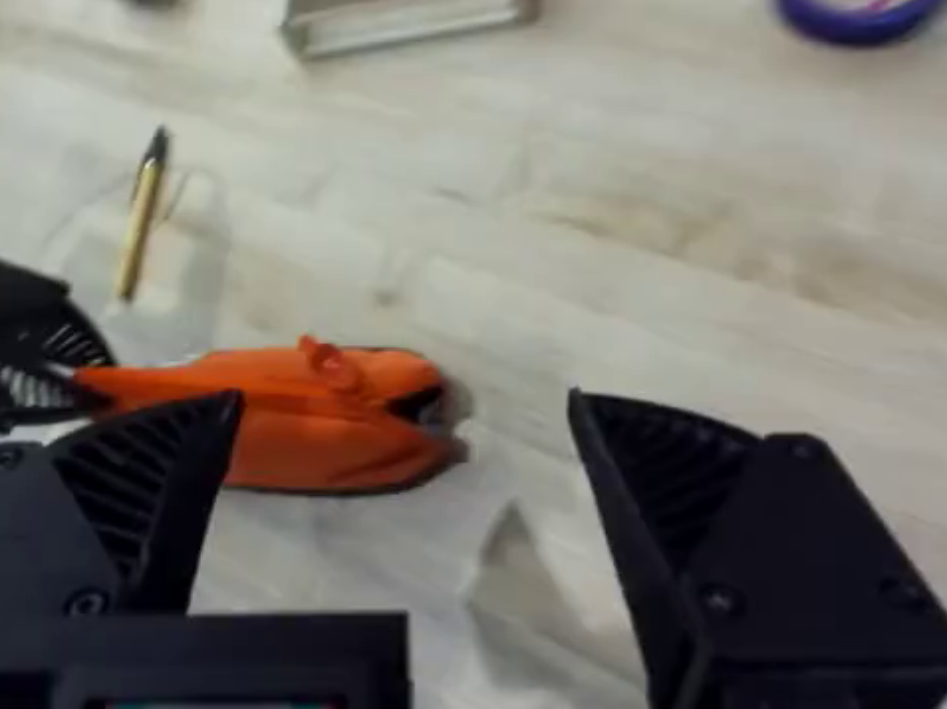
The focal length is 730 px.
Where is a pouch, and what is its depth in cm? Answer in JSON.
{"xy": [282, 422], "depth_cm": 38.6}
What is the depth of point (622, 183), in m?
0.454
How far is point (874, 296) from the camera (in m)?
0.389
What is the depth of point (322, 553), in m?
0.442
